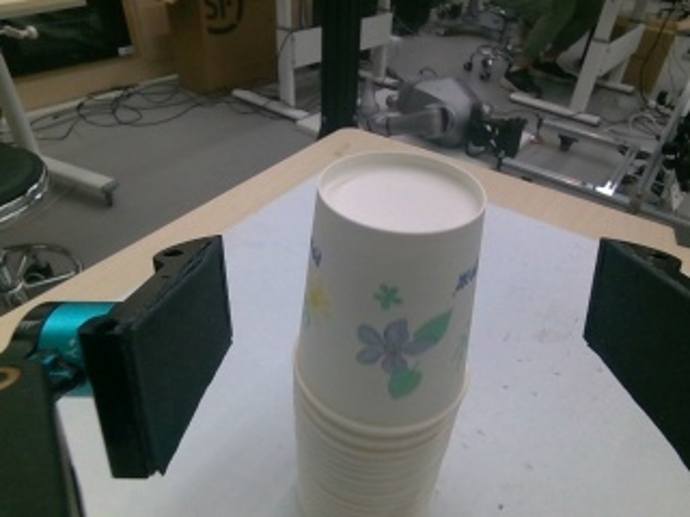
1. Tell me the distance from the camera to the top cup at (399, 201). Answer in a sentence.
Its depth is about 0.151 m.
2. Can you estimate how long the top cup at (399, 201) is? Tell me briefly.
close to 0.098 m
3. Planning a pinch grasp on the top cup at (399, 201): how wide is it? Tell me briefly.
About 0.057 m.
